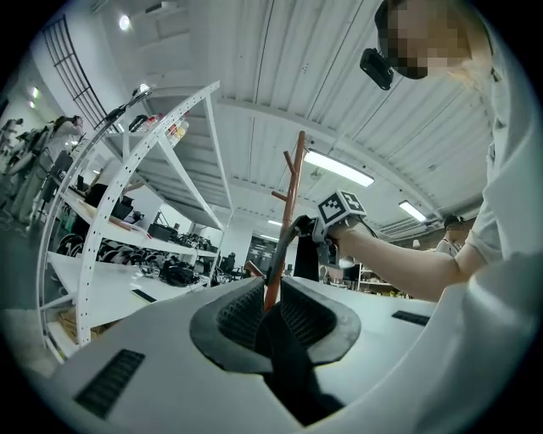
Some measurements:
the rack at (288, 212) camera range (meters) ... 0.40
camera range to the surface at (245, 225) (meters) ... 5.39
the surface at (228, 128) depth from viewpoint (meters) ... 1.82
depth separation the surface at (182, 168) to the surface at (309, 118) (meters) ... 0.83
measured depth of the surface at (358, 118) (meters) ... 1.22
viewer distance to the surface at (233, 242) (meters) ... 5.18
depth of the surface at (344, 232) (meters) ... 0.26
